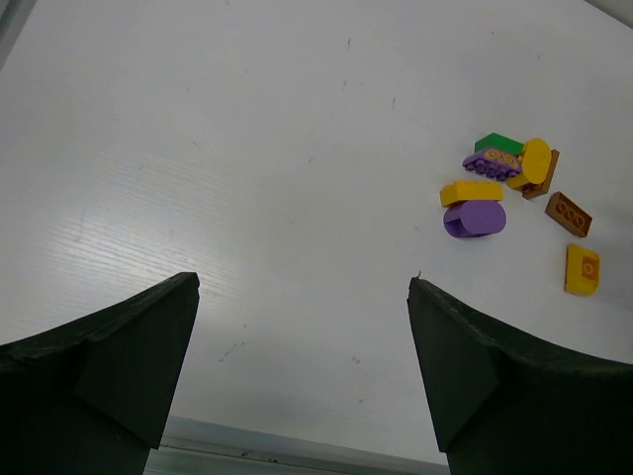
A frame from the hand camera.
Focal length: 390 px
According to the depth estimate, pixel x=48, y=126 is 33.9 cm from the camera.
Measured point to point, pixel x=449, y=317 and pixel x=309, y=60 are 39.8 cm apart.
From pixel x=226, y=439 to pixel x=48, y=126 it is 32.1 cm.
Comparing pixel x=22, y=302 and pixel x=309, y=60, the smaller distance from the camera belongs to pixel x=22, y=302.
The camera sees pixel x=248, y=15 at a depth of 41.7 cm.
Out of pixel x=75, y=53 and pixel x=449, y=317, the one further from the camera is pixel x=75, y=53.
